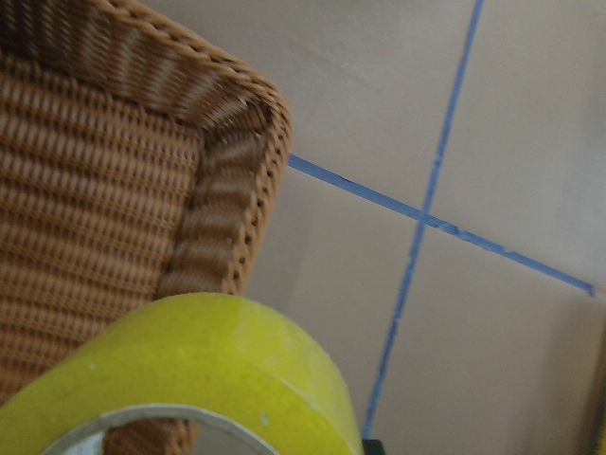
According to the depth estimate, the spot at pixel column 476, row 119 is 18.0 inches from the camera.
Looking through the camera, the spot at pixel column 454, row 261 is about 18.0 inches away.
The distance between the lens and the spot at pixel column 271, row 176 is 11.1 inches.
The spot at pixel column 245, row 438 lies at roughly 4.3 inches from the camera.
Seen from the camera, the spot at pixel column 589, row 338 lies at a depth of 23.0 inches.
